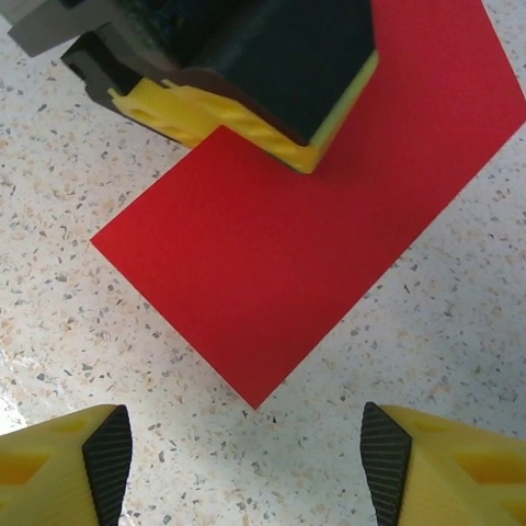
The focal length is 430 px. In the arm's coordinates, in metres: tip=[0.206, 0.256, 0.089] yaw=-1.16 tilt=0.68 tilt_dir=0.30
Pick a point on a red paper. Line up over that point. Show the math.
Red paper: pixel (252, 252)
Where the gripper would land: (228, 396)
Gap right in the image: about 0.009 m
Gap up in the image: about 0.055 m
Image right, in the arm's axes = (cos(yaw), sin(yaw)) = (cos(-1.16), sin(-1.16)) = (0.399, -0.917)
Image up, in the arm's axes = (-sin(yaw), cos(yaw)) = (0.917, 0.399)
Move = gap right * image right + gap up * image up = 0.009 * (0.399, -0.917) + 0.055 * (0.917, 0.399) = (0.054, 0.014) m
Goal = tip + move = (0.206, 0.256) + (0.054, 0.014) = (0.260, 0.270) m
Distance to move = sqrt(0.054^2 + 0.014^2) = 0.056 m
Lined up before moving (within 0.02 m)? 0.056 >= 0.02, so no
